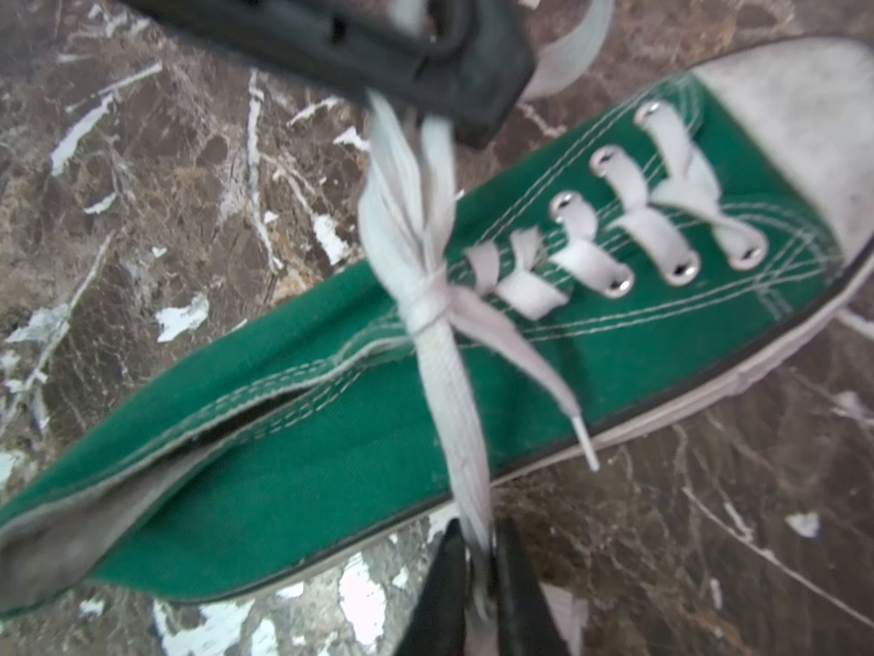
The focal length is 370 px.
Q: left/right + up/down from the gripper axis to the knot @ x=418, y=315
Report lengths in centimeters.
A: left by 1.3 cm, up by 5.2 cm
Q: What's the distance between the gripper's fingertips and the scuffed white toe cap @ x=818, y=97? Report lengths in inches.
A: 5.7 in
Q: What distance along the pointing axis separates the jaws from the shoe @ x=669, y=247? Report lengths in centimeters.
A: 3.4 cm
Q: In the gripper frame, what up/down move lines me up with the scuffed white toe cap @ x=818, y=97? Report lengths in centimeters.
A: up by 9.6 cm
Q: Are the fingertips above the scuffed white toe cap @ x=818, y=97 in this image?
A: no
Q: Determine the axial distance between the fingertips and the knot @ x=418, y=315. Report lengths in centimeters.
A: 1.5 cm
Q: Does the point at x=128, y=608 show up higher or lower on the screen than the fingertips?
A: lower
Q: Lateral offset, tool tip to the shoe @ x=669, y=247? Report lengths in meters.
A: right by 0.052 m
